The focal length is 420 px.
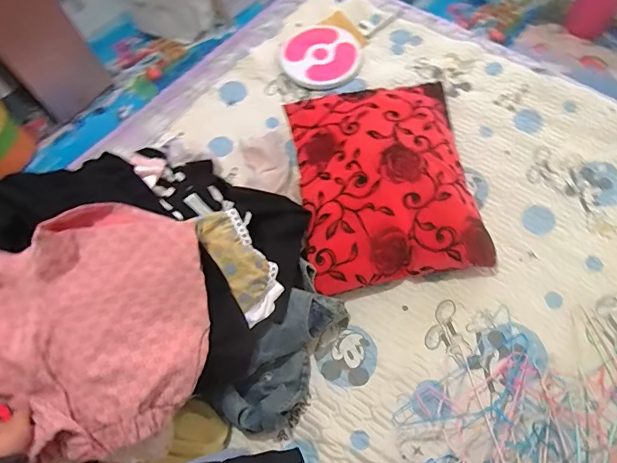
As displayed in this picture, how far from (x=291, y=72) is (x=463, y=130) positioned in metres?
0.567

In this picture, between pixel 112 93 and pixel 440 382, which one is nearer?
pixel 440 382

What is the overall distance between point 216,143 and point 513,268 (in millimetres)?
927

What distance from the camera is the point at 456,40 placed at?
135.9cm

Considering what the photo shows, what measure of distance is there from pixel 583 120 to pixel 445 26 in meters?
0.526

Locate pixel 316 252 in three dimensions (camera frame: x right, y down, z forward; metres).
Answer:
(0.027, 0.054, 1.024)

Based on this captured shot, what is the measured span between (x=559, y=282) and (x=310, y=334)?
635 mm

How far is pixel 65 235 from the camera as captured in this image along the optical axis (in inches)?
29.09

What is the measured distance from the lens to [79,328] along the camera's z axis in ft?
2.368

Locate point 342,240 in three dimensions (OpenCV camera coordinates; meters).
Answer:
(0.088, 0.026, 1.012)

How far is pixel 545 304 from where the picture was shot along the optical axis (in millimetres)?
956

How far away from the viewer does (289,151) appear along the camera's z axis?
1246 mm

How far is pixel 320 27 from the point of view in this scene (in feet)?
4.779

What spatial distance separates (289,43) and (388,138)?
23.56 inches

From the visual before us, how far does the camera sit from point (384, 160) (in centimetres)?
101.8

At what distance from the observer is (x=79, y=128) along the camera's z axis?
204.5 centimetres

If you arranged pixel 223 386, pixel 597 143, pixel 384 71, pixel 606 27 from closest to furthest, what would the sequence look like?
pixel 223 386 < pixel 597 143 < pixel 384 71 < pixel 606 27

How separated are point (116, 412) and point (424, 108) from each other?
976 millimetres

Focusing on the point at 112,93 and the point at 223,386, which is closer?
the point at 223,386

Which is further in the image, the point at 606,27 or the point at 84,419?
the point at 606,27

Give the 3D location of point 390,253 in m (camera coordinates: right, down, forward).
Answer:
(0.200, 0.055, 0.988)

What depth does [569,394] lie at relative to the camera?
0.826 meters

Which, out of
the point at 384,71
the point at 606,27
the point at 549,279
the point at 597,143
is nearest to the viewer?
the point at 549,279
